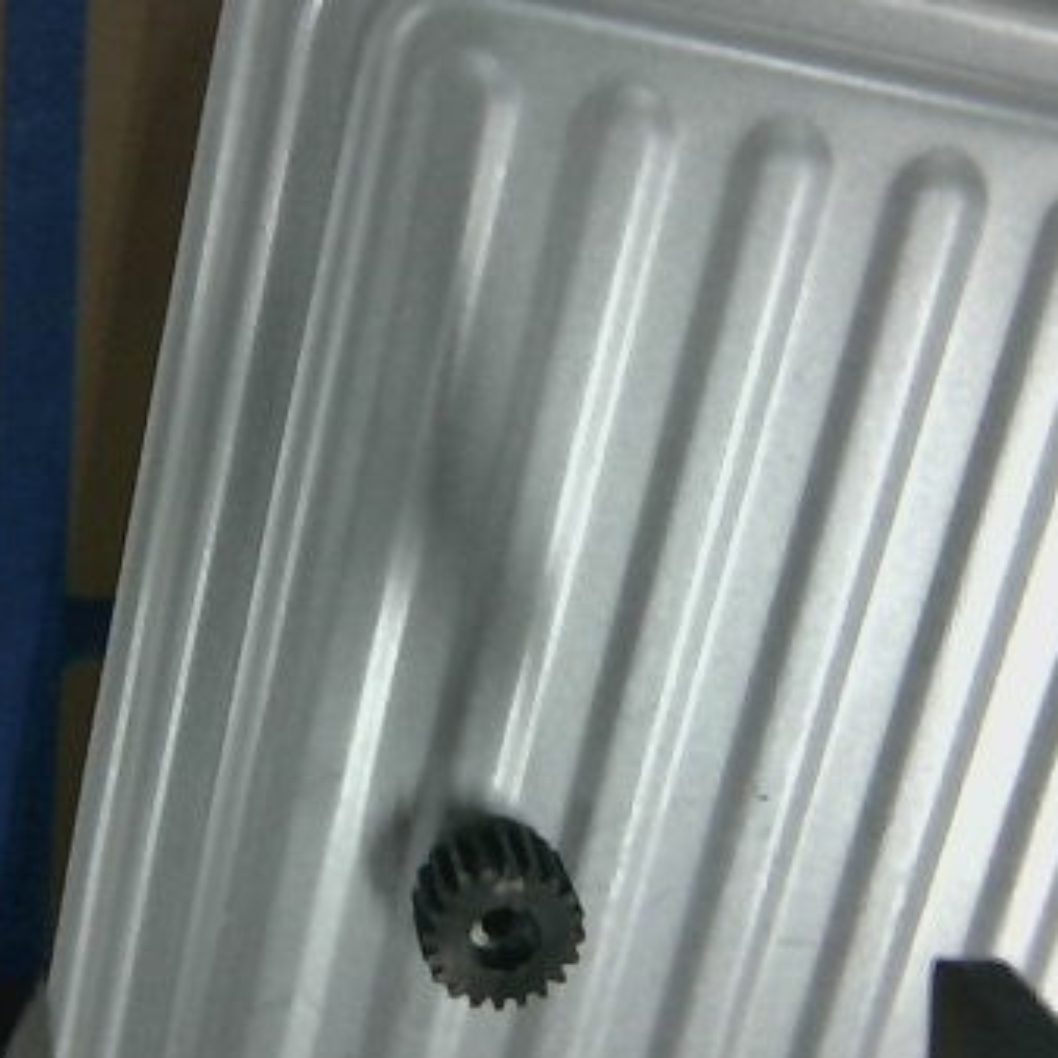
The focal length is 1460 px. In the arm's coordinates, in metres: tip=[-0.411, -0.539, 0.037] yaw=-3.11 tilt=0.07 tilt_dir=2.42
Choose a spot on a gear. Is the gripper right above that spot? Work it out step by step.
Gear: pixel (496, 896)
Where the gripper would land: (457, 905)
Gap right in the image ≈ 0.004 m
Gap up in the image ≈ 0.001 m
Image right, in the arm's axes = (cos(yaw), sin(yaw)) = (cos(-3.11), sin(-3.11)) = (-1.000, -0.032)
Image up, in the arm's axes = (-sin(yaw), cos(yaw)) = (0.032, -1.000)
Move = gap right * image right + gap up * image up = 0.004 * (-1.000, -0.032) + 0.001 * (0.032, -1.000) = (-0.004, -0.001) m
New position = tip + move = (-0.411, -0.539) + (-0.004, -0.001) = (-0.415, -0.540) m
Distance to move = sqrt((-0.004)^2 + (-0.001)^2) = 0.004 m
Lined up (within 0.02 m)? 0.004 < 0.02, so yes
